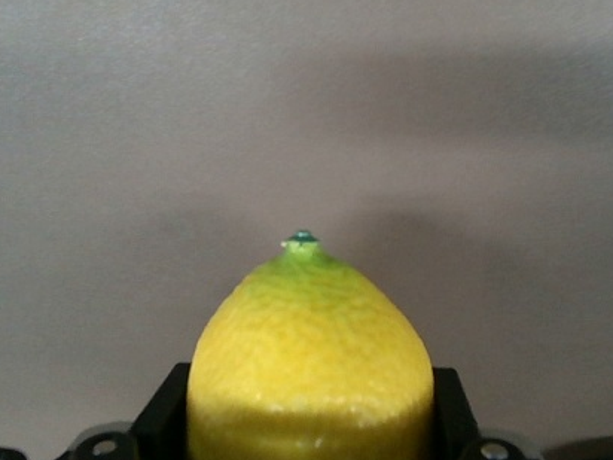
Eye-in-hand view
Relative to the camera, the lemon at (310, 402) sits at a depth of 0.119 meters.
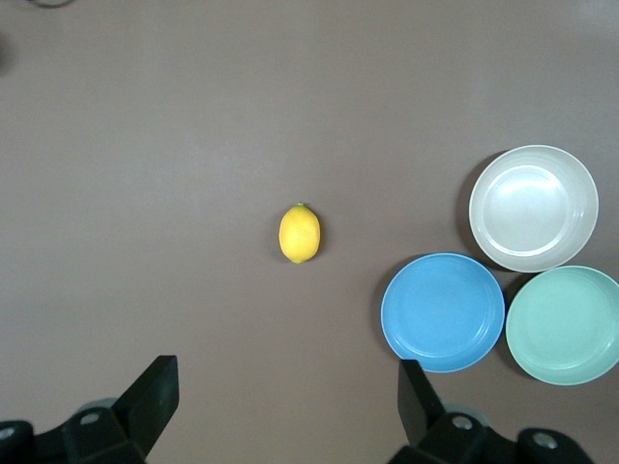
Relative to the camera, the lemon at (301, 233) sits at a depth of 0.543 meters.
